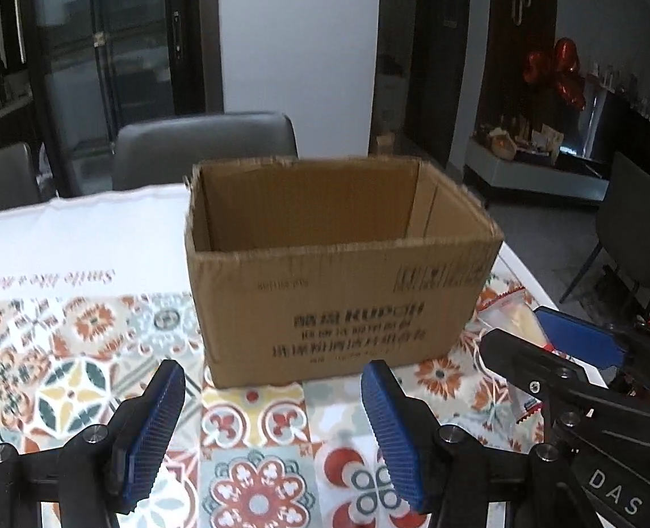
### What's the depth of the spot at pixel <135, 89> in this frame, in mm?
Approximately 1156 mm.

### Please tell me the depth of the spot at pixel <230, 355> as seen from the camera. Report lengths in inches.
Approximately 10.0 in.

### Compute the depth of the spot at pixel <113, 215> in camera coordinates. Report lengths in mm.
Approximately 509 mm.

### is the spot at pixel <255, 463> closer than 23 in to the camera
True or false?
True.

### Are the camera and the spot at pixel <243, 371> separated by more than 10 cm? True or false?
True.

